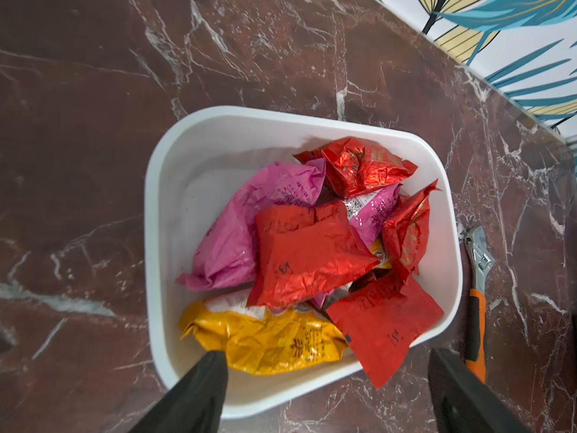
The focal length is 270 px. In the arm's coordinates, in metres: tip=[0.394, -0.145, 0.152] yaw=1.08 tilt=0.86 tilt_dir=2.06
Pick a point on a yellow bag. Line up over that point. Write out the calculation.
Yellow bag: pixel (268, 339)
Going straight down, the gripper lands at: (253, 322)
Gap right in the image ≈ 0.010 m
Gap up in the image ≈ -0.010 m
Image right, in the arm's axes = (cos(yaw), sin(yaw)) = (cos(1.08), sin(1.08)) = (0.471, 0.882)
Image up, in the arm's axes = (-sin(yaw), cos(yaw)) = (-0.882, 0.471)
Move = gap right × image right + gap up × image up = 0.010 × (0.471, 0.882) + (-0.010) × (-0.882, 0.471) = (0.014, 0.004) m
Goal = tip + move = (0.394, -0.145) + (0.014, 0.004) = (0.408, -0.141) m
Distance to move = √(0.014² + 0.004²) = 0.015 m
Lined up to begin with (within 0.02 m)? 0.015 < 0.02, so yes
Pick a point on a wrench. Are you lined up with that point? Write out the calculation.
Wrench: pixel (476, 293)
Going straight down, the gripper lands at: (253, 322)
Gap right in the image ≈ 0.300 m
Gap up in the image ≈ 0.001 m
Image right, in the arm's axes = (cos(yaw), sin(yaw)) = (cos(1.08), sin(1.08)) = (0.471, 0.882)
Image up, in the arm's axes = (-sin(yaw), cos(yaw)) = (-0.882, 0.471)
Move = gap right × image right + gap up × image up = 0.300 × (0.471, 0.882) + 0.001 × (-0.882, 0.471) = (0.140, 0.265) m
Goal = tip + move = (0.394, -0.145) + (0.140, 0.265) = (0.534, 0.120) m
Distance to move = √(0.140² + 0.265²) = 0.300 m
Lined up (within 0.02 m)? 0.300 ≥ 0.02, so no
